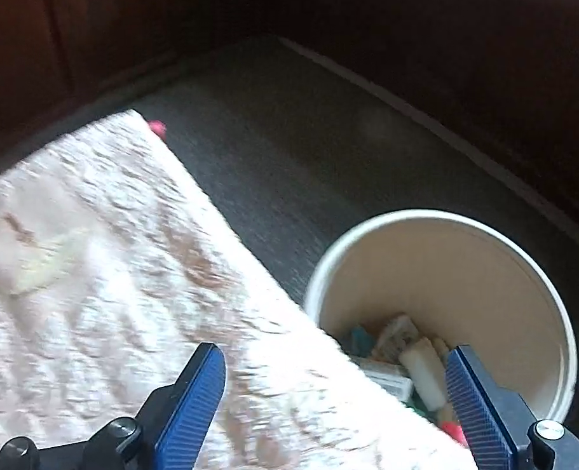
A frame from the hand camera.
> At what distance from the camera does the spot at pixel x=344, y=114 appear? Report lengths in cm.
approx. 128.0 cm
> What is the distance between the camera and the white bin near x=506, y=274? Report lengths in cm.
approx. 38.7 cm
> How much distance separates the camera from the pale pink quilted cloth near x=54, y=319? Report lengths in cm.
approx. 21.9 cm
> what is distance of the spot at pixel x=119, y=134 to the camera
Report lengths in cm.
approx. 33.2 cm
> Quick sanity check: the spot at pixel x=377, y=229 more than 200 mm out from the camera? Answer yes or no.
yes
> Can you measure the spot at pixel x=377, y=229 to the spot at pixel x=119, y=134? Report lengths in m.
approx. 0.262 m
